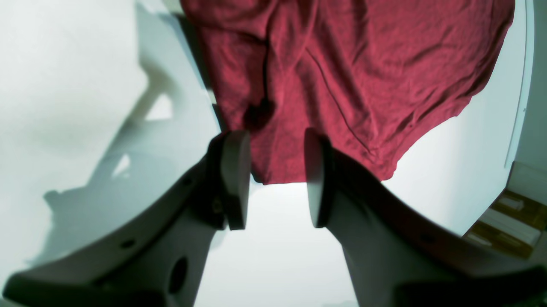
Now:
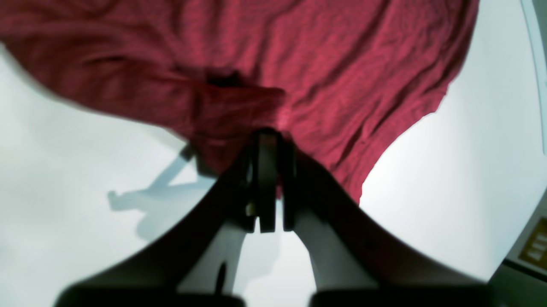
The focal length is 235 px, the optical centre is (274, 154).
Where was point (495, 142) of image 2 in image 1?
[479, 150]
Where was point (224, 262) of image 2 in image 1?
on the gripper
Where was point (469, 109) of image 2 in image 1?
[475, 119]
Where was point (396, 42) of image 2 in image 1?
[454, 50]
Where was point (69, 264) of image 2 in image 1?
hidden
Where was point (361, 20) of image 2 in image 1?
[441, 23]
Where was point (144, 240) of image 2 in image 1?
hidden
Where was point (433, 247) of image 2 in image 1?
hidden
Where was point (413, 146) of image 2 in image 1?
[434, 142]
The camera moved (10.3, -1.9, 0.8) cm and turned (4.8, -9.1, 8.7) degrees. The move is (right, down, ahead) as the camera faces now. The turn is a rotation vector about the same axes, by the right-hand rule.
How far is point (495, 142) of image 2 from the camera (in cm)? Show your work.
In image 1: (479, 150)
Lens distortion: small
Without the rotation = (479, 150) rotated by (-4.8, 9.1, -8.7) degrees = (553, 131)
Shift in x = 553 - 495 = 58 px
Pixels from centre = 553 - 274 = 279 px
Depth = (focal length · move right - pixels from centre · move ahead) / shift = (235 · 10.3 - 279 · 0.8) / 58 = (2420.5 - 223.2) / 58 = 2197.3 / 58 = 37.9 cm
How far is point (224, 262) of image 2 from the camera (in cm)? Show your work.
In image 1: it moves with the camera, so can't triangulate
Depth ≈ 7.1 cm
